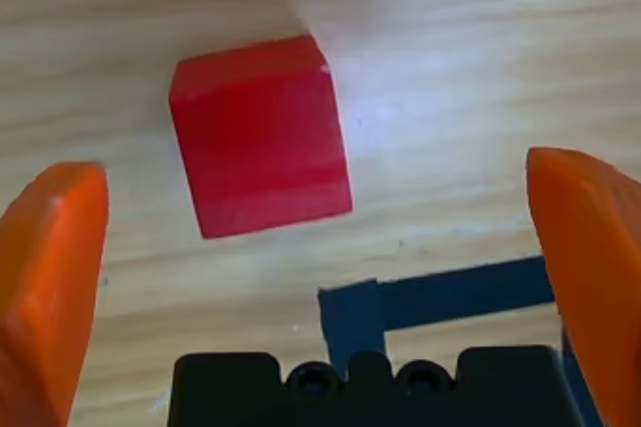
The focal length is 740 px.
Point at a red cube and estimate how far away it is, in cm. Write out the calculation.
Position in the image: (252, 107)
Endpoints: (183, 152), (337, 121)
Apparent size = sqrt((337 - 183)^2 + (152 - 121)^2) = 157 px
Physical size: about 3.9 cm
Depth = focal length * physical size / apparent size = 740 * 3.9 / 157 = 18.4 cm
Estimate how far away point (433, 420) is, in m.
0.069
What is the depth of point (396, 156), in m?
0.230
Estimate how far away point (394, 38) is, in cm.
21.7
